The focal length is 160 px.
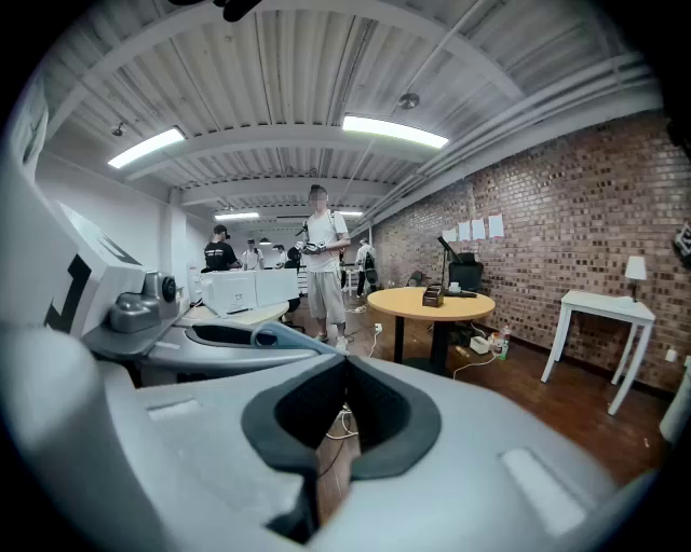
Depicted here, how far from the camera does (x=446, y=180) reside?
244.7 cm

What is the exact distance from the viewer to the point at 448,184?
2423 millimetres

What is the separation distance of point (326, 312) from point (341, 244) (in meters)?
0.892

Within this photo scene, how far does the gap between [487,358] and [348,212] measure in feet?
13.978

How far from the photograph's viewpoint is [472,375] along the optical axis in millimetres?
1175

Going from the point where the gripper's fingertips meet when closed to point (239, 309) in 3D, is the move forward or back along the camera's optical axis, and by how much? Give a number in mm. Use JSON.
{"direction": "forward", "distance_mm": 819}

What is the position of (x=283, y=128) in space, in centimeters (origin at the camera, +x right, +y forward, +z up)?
(-87.1, 170.5, 199.1)

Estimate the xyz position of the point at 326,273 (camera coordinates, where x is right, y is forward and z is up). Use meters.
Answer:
(-0.232, 1.826, 0.009)

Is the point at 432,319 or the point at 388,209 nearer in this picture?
the point at 432,319

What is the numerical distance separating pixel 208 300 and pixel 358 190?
12.052 ft

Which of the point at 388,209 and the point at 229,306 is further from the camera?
the point at 388,209

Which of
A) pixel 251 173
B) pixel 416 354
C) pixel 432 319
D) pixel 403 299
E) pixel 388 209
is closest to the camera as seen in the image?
pixel 432 319

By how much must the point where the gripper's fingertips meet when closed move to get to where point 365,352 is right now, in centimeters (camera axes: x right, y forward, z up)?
(22.8, 174.4, -89.0)

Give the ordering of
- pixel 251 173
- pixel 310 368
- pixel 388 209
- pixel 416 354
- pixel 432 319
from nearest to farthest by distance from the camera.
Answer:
pixel 310 368
pixel 432 319
pixel 416 354
pixel 251 173
pixel 388 209

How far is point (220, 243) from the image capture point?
2.291 metres

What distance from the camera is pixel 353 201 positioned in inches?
190.20

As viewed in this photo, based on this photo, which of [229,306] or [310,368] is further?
[229,306]

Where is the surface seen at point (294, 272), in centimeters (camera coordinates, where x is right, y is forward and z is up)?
(-43.8, 131.1, 1.6)

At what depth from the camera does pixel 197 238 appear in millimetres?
3533

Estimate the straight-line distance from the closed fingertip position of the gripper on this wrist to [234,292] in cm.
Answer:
106.1

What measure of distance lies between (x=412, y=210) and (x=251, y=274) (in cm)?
370.9

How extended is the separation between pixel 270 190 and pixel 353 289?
147.13 inches

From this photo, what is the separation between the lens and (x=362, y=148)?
6.611 ft

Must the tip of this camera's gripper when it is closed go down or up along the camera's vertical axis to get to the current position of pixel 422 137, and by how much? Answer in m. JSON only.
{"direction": "up", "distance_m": 1.574}

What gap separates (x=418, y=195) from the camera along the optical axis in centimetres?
327.6

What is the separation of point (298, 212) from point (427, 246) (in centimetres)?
403.2

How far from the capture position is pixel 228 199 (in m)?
3.661
